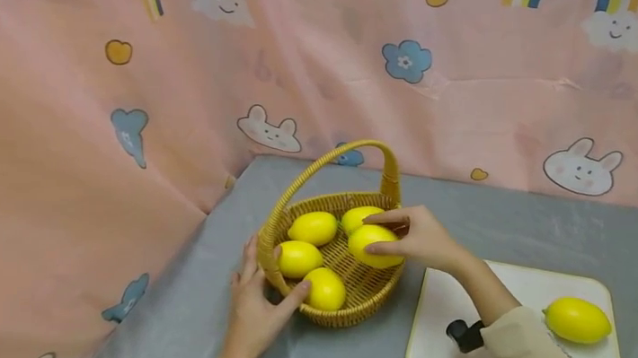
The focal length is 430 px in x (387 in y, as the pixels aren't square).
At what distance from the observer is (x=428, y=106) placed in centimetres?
69.4

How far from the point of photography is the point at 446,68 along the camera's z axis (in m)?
0.642

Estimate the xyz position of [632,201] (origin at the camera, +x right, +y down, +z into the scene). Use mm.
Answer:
(533, 48, 670)

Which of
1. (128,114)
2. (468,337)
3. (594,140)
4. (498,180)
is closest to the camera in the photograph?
(468,337)

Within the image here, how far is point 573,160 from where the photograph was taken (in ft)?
2.203

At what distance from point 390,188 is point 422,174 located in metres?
0.153

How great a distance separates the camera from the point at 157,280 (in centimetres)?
70.5

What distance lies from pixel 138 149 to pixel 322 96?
294 millimetres

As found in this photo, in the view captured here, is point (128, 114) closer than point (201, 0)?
Yes

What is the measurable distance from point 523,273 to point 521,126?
0.851 ft

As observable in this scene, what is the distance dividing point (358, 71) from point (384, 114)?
9.6cm

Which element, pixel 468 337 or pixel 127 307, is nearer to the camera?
pixel 468 337

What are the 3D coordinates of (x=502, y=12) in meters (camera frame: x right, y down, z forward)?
(0.260, -0.265, 0.566)

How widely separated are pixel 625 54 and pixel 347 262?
1.747 ft

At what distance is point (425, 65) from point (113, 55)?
403 millimetres

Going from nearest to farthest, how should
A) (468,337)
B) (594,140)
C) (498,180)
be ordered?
1. (468,337)
2. (594,140)
3. (498,180)

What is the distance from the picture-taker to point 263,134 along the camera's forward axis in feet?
2.837

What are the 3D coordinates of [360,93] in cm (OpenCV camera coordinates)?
(6.8, -15.8, 71.6)

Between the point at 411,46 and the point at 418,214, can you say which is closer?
the point at 418,214

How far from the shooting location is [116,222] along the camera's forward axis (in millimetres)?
576

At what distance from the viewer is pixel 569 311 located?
53.3cm

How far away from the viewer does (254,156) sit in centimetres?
91.5

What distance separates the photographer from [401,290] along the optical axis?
634mm
